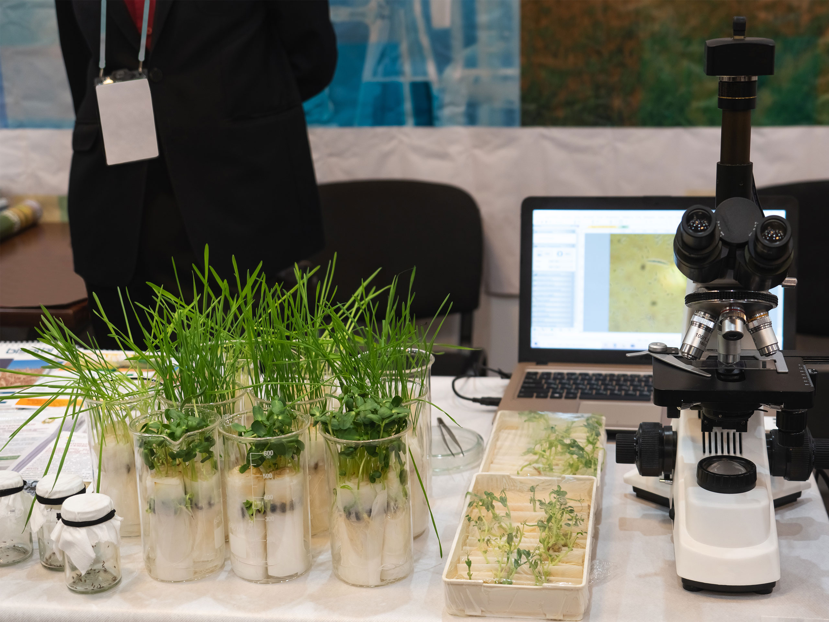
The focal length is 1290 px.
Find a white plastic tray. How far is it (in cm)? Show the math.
Location: (500, 427)
Endpoints: (487, 442), (603, 458)
Size in the image = sqrt((603 - 487)^2 + (458 - 442)^2) = 117 px
Physical size: about 12.9 cm
Depth = focal length * physical size / size in the image = 1290 * 12.9 / 117 = 142.2 cm
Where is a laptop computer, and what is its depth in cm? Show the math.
Location: (604, 301)
Endpoints: (532, 408), (679, 197)
Size in the image = sqrt((679 - 532)^2 + (408 - 197)^2) = 257 px
Physical size: about 34.9 cm
Depth = focal length * physical size / size in the image = 1290 * 34.9 / 257 = 175.2 cm
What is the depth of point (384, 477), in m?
1.234
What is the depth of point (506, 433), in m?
1.467
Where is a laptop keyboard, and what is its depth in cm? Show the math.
Location: (586, 386)
Endpoints: (521, 385), (652, 386)
Size in the image = sqrt((652 - 521)^2 + (386 - 385)^2) = 131 px
Physical size: about 17.1 cm
Depth = focal length * physical size / size in the image = 1290 * 17.1 / 131 = 168.4 cm
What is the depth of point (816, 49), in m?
2.403
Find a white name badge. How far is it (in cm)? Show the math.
Location: (127, 121)
Endpoints: (122, 82), (132, 161)
Size in the image = sqrt((132 - 122)^2 + (161 - 82)^2) = 80 px
Physical size: about 11.8 cm
Depth = focal length * physical size / size in the image = 1290 * 11.8 / 80 = 190.3 cm
